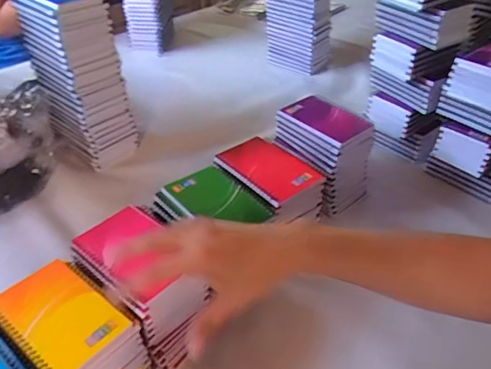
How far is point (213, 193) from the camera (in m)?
0.557
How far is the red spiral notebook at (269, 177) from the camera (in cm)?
60.6
